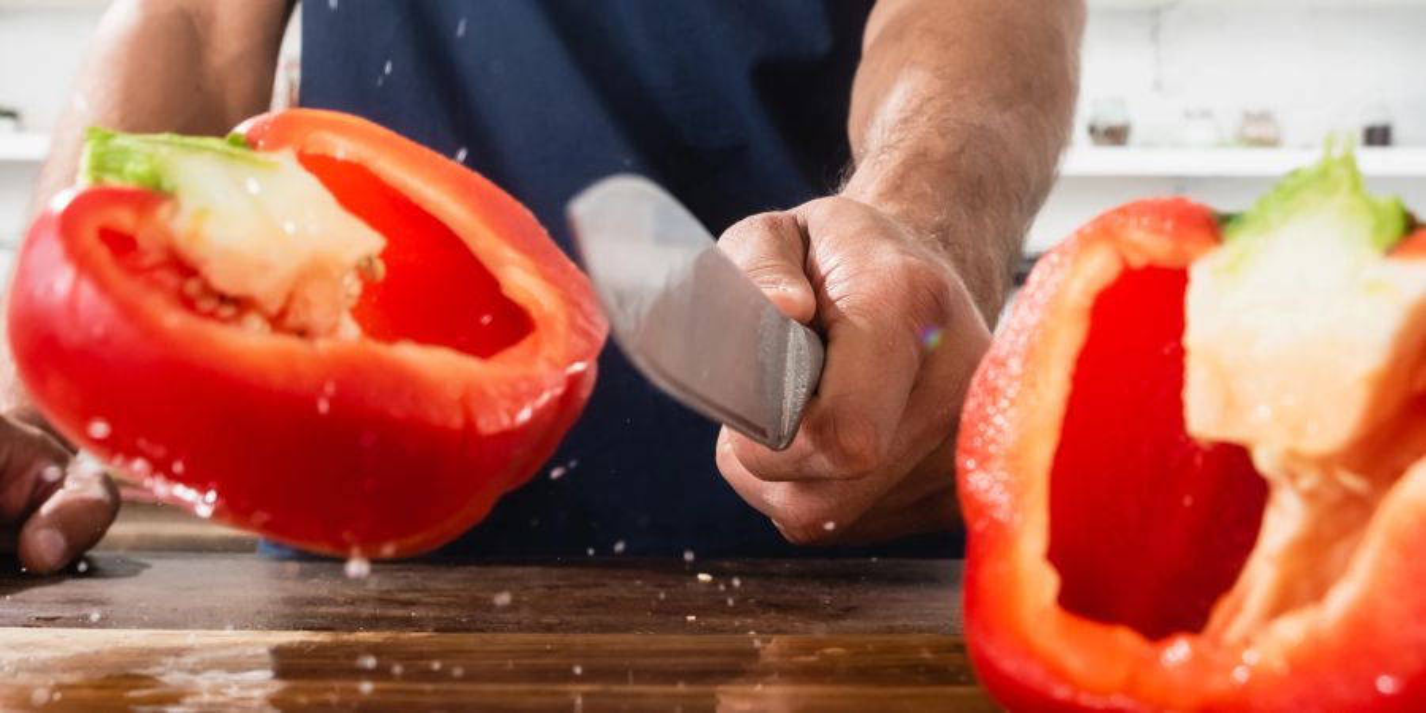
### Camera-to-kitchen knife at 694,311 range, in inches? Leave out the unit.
24.1

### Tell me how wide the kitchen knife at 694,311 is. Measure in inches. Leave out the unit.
1.5

